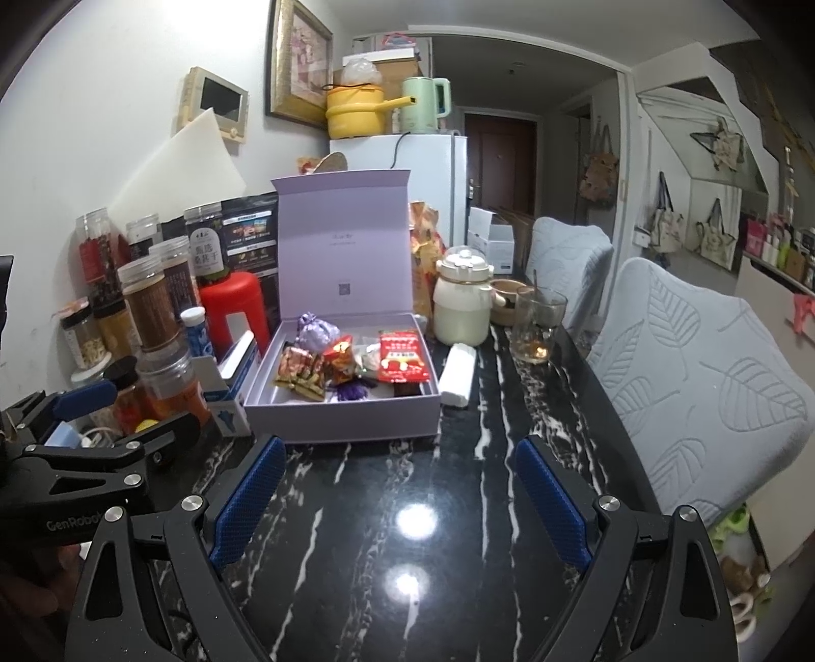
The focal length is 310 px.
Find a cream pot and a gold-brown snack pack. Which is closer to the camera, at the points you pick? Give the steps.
Cream pot: at (464, 301), depth ≈ 47.7 cm
Gold-brown snack pack: at (302, 372), depth ≈ 40.5 cm
Comparison: 40.5 < 47.7
Closer: gold-brown snack pack
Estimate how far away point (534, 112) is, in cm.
273.1
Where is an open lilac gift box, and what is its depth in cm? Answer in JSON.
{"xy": [347, 418], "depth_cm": 33.3}
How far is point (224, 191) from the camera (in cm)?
56.1
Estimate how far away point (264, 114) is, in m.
0.667
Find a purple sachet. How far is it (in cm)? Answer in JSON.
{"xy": [317, 330], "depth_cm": 44.7}
